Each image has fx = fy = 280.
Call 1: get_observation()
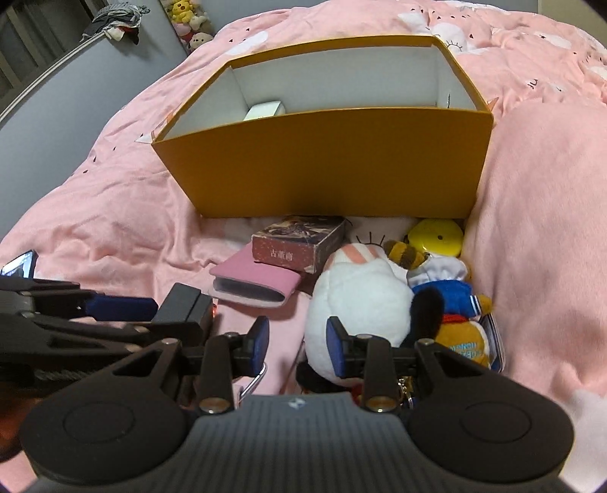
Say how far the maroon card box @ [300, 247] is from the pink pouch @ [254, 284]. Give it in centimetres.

Approx. 4.8 cm.

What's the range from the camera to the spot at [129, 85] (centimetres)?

Approx. 128.0 cm.

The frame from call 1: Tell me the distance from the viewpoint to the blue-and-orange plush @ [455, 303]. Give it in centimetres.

Approx. 16.4 cm.

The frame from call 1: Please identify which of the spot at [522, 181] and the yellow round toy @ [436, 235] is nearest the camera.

The spot at [522, 181].

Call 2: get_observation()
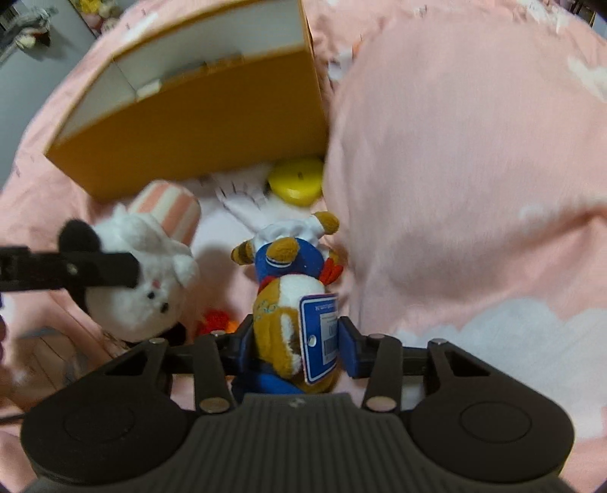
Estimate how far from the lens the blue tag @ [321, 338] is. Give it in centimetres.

Approx. 11.7 cm.

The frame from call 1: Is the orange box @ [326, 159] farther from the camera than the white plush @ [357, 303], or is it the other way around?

The orange box.

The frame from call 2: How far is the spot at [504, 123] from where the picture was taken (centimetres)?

Approx. 9.8 cm.

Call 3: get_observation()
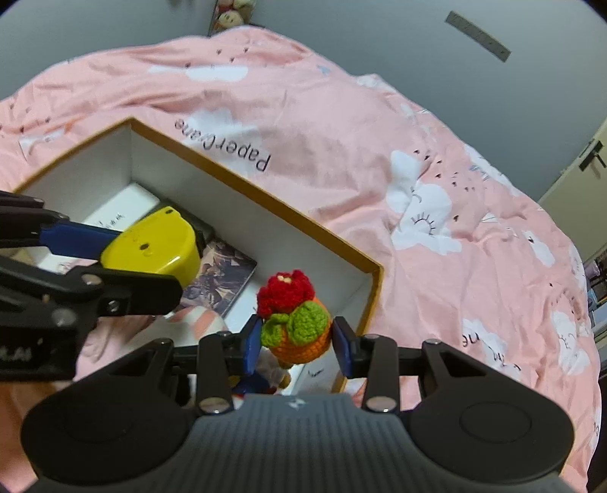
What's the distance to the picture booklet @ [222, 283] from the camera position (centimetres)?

Approx. 27.0 cm.

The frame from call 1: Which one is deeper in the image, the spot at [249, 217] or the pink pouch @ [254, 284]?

The spot at [249, 217].

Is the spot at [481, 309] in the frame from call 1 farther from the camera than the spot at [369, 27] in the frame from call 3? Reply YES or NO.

NO.

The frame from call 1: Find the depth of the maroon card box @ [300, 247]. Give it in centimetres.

Approx. 21.7 cm.

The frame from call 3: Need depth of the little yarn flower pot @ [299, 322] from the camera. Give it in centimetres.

Approx. 12.7 cm.

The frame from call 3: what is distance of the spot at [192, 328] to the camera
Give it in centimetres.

Approx. 19.3 cm.

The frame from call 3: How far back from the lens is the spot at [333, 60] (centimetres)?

Approx. 150.7 cm.

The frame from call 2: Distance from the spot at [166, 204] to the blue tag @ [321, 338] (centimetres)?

Approx. 12.5 cm.

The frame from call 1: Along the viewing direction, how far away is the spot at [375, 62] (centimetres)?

Approx. 30.0 cm.

